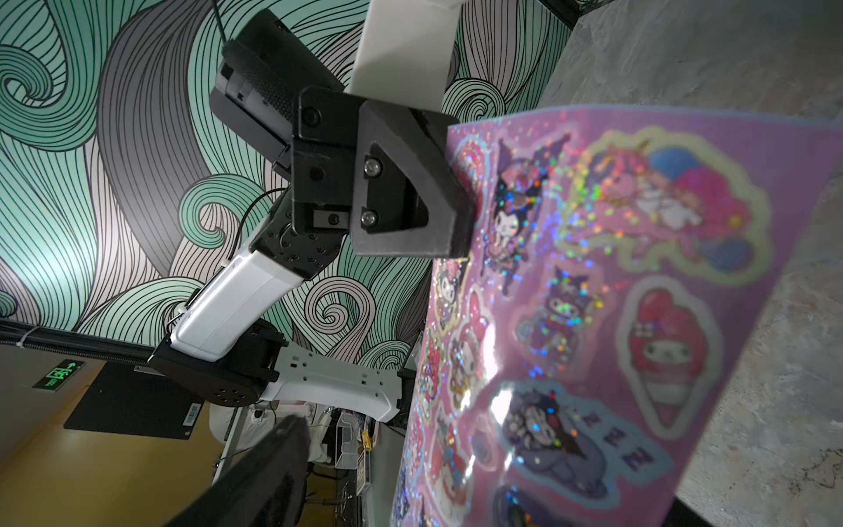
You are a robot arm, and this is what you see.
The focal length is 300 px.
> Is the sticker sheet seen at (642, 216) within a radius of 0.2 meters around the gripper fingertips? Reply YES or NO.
YES.
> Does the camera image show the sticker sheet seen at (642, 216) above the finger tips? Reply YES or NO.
YES.
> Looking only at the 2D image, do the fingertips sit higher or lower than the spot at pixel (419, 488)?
Higher.
